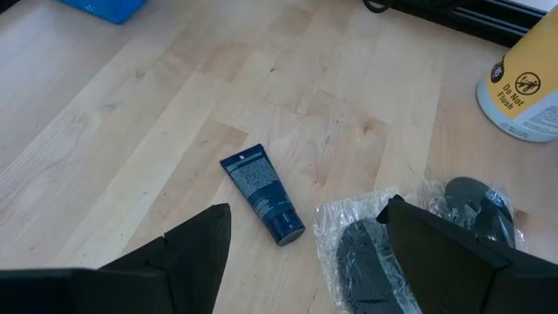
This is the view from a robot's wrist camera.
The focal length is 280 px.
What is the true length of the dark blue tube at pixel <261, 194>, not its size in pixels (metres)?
0.099 m
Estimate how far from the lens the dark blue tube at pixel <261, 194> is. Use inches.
9.9 in
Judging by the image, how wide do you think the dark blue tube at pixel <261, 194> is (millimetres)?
33 mm
